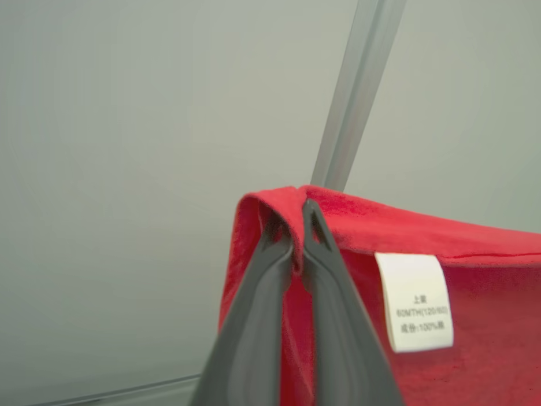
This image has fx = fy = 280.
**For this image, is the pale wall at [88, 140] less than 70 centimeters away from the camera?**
Yes

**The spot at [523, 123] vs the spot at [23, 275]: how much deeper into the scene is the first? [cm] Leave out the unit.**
11.4

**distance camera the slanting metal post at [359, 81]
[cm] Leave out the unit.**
41.0

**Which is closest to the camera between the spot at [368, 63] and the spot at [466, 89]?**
spot at [368, 63]

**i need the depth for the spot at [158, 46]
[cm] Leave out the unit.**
32.0

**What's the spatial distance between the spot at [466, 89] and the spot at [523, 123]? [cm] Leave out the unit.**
19.0

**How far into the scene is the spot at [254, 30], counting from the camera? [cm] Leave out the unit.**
33.7

